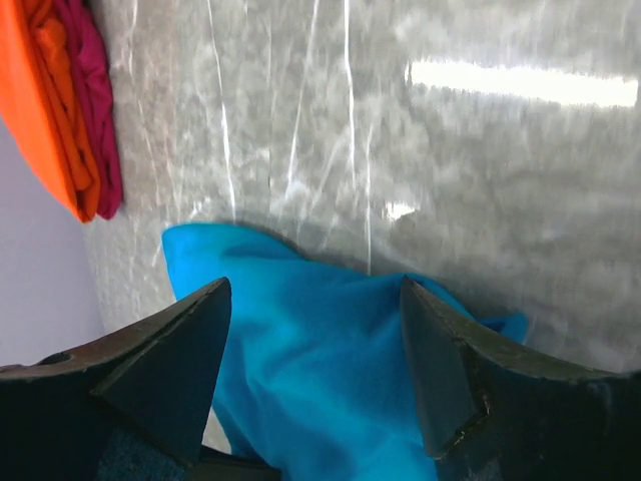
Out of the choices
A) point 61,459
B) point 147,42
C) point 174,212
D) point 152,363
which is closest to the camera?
point 61,459

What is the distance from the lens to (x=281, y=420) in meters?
0.195

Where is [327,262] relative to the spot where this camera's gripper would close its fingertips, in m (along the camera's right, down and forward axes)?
(0.005, -0.007, 0.037)

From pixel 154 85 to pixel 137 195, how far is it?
0.126 m

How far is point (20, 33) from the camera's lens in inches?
11.48

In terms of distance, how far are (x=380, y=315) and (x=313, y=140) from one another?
79 mm

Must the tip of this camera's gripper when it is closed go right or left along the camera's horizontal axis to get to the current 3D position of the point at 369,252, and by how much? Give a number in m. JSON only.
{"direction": "right", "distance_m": 0.022}

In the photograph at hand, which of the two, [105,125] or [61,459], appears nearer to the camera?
[61,459]

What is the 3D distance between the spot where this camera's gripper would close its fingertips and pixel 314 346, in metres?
0.032

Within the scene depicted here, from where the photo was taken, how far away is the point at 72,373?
0.061 meters

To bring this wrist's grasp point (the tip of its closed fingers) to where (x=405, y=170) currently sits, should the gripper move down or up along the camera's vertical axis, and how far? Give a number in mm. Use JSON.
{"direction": "up", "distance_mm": 42}

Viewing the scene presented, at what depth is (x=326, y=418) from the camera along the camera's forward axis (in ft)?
0.566

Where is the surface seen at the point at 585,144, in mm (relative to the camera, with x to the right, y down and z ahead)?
(64, -23, 98)

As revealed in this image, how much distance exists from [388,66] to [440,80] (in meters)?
0.021

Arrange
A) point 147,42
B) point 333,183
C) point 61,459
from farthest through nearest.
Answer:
point 147,42, point 333,183, point 61,459

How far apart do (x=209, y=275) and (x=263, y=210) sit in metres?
0.046

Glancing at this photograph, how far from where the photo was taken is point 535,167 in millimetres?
108

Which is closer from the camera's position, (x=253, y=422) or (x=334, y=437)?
(x=334, y=437)

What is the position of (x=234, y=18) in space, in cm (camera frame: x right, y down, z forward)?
(-4.5, -10.6, 18.9)

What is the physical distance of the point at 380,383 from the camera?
153mm

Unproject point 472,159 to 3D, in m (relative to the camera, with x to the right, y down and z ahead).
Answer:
(0.044, -0.024, 0.120)

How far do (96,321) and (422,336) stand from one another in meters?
0.794

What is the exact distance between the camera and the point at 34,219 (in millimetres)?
612

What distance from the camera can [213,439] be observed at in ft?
1.241

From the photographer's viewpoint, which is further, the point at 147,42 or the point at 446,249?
the point at 147,42

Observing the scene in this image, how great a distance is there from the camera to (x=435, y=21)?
0.117 m

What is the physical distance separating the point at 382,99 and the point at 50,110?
1.043 feet
